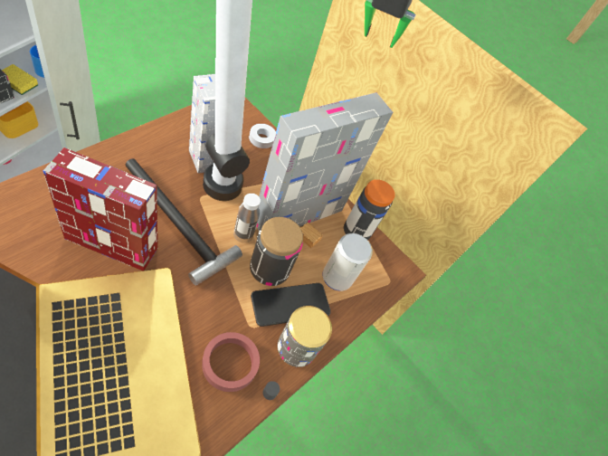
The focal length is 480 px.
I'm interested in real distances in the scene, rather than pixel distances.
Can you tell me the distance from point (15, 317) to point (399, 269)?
28.58 inches

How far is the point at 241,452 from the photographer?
5.052 feet

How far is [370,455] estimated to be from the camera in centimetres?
163.2

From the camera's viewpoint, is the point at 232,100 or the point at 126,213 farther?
the point at 232,100

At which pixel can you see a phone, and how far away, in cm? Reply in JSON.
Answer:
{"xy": [286, 302], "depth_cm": 93.3}

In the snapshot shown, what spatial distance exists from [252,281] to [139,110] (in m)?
1.59

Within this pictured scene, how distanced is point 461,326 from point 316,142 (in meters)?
1.46

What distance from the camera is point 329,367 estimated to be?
5.798ft

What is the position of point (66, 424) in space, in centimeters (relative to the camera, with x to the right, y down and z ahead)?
(-36.1, 29.9, 72.7)

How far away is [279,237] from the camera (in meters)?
0.86

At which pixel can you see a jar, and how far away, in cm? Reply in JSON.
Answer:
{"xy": [370, 208], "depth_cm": 96.0}

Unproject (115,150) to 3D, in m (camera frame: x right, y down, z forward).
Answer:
(-0.412, -0.169, 1.045)

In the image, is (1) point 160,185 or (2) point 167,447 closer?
(2) point 167,447

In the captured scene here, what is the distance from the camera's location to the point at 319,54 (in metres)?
1.42

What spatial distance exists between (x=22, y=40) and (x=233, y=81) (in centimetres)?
107.8

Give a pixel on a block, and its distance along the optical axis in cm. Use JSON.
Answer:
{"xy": [310, 235], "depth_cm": 101.7}

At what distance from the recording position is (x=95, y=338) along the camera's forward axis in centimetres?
80.5

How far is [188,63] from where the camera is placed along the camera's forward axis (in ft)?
8.16

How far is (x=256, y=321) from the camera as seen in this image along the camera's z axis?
2.949ft

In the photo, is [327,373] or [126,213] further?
[327,373]
